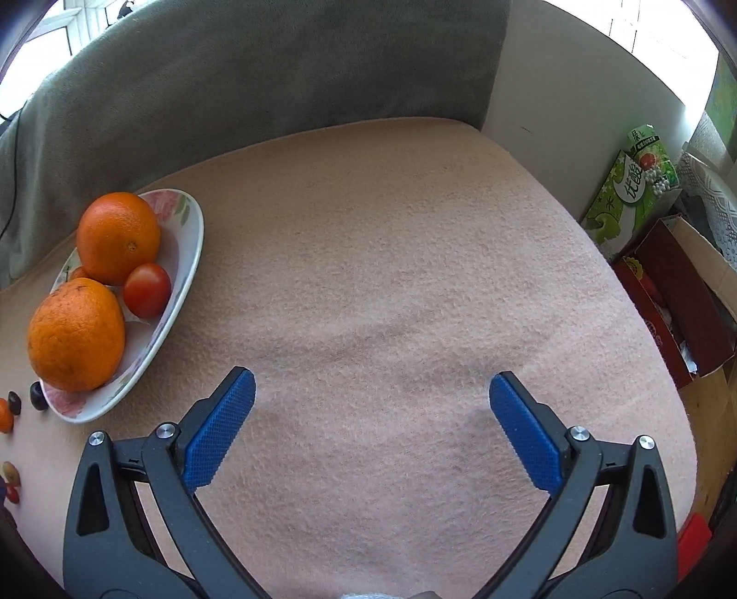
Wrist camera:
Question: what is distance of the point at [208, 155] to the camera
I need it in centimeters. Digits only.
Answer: 21.2

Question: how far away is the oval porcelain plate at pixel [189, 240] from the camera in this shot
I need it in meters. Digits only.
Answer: 0.150

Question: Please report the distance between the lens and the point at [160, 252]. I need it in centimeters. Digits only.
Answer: 16.0

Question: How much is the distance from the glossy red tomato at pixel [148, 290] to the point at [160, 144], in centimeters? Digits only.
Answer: 15.0

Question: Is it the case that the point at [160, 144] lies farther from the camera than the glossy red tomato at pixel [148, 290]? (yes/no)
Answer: yes

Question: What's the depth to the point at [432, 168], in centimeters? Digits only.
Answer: 20.6

